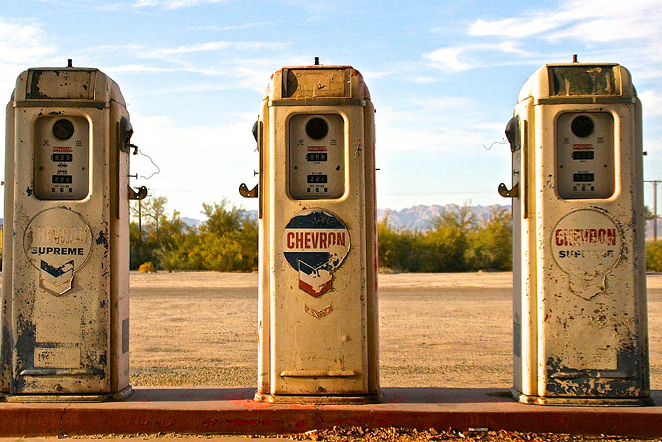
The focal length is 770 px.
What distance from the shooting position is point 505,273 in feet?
109

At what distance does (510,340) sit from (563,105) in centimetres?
616

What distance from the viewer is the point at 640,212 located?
5.73 metres

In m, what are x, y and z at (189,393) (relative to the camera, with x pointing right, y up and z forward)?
(-1.12, -1.37, 6.09)

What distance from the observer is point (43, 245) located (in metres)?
5.72

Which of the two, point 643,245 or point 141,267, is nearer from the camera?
point 643,245

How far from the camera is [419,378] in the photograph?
316 inches

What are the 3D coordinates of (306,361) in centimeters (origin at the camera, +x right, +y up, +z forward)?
(-18, -103, 566)

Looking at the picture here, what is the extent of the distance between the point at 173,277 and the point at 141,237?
42.5 feet

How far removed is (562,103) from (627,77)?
20.9 inches

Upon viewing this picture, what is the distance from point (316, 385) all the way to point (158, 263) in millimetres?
34612

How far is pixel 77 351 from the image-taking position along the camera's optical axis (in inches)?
224

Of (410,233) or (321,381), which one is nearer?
(321,381)

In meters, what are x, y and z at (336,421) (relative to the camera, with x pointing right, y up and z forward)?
(0.04, -1.41, 5.44)

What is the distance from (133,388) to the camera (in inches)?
252

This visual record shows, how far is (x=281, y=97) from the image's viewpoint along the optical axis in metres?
5.74

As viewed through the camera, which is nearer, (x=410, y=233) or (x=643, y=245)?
(x=643, y=245)

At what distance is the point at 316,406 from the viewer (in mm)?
5527

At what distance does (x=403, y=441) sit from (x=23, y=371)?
9.29ft

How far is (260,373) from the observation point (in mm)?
5743

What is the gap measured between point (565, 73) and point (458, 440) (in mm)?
2773
